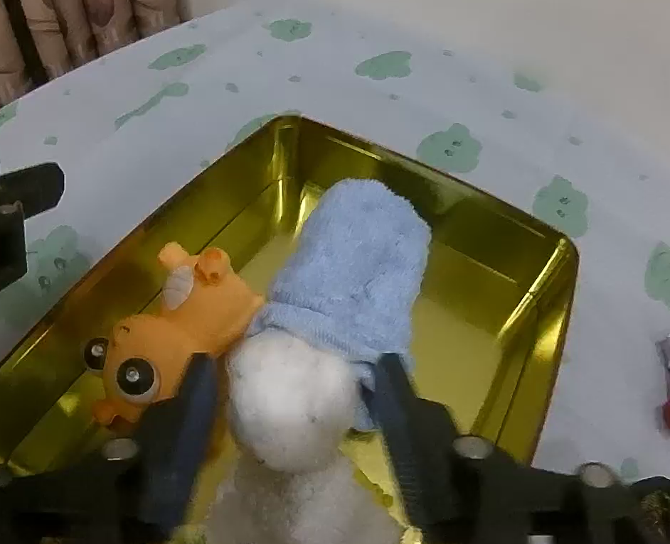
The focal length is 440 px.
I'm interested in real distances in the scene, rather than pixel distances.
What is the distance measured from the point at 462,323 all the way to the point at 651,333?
134 millimetres

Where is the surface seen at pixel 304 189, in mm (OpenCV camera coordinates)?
(-18, -49, 261)

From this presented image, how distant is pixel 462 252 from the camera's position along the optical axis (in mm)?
239

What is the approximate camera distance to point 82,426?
16.3 cm

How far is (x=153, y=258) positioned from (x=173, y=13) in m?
0.69

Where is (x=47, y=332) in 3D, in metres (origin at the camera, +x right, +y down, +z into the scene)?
(-0.109, 0.024, 0.140)

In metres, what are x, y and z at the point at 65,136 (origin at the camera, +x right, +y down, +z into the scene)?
(-0.216, -0.108, 0.292)

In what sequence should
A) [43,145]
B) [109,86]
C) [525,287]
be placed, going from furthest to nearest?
[109,86] > [43,145] > [525,287]

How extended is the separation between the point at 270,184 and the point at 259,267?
5.4 cm

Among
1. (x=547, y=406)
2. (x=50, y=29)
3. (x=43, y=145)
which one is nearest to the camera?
(x=547, y=406)

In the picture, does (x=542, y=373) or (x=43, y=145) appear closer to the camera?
(x=542, y=373)

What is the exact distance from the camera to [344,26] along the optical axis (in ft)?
1.43

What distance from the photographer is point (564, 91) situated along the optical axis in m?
0.37

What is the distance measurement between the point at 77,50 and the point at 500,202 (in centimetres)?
73.4

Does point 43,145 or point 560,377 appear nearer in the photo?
point 560,377

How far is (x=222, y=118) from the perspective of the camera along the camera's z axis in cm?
31.1

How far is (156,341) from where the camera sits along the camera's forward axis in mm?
148

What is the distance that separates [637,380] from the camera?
20.2 centimetres

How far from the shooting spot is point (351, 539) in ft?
0.39

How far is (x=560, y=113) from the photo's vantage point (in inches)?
13.76

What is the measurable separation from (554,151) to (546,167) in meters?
0.03

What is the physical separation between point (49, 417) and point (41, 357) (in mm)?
36

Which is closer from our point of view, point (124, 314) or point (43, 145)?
point (124, 314)
